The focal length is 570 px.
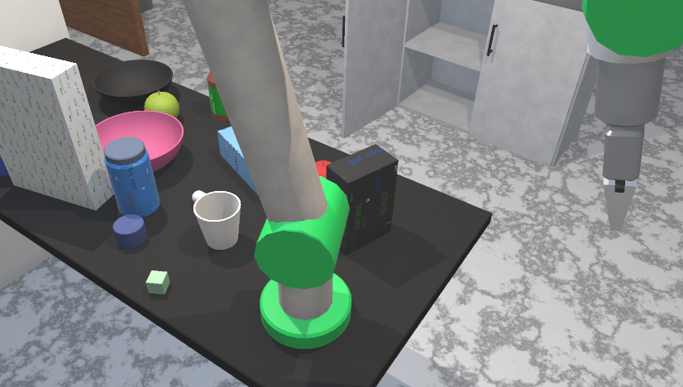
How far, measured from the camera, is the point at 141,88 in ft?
4.695

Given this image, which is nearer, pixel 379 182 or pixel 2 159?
pixel 379 182

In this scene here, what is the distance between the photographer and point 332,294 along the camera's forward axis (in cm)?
89.2

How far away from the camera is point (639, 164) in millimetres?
595

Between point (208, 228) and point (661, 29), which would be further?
point (208, 228)

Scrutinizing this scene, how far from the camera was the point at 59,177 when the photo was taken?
1058 millimetres

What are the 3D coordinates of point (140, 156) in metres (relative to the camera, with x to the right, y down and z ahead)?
(-0.353, -0.065, 0.997)

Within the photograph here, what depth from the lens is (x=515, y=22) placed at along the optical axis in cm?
212.9

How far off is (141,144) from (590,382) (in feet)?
4.444

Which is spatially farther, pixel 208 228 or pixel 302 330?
pixel 208 228

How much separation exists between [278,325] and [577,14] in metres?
1.679

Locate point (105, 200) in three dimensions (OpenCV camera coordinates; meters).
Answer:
(-0.459, 0.014, 1.100)

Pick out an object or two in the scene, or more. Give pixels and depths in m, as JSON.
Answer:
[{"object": "cylinder", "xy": [130, 231], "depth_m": 0.990}, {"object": "cup", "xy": [218, 210], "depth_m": 1.029}, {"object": "box", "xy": [47, 128], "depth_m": 0.982}, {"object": "bowl", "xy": [132, 82], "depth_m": 1.432}]

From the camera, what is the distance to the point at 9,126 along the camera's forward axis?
3.341 ft

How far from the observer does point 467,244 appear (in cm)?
103.7

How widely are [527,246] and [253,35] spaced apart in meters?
1.637

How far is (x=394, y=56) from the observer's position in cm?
249.7

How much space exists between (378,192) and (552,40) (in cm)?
143.8
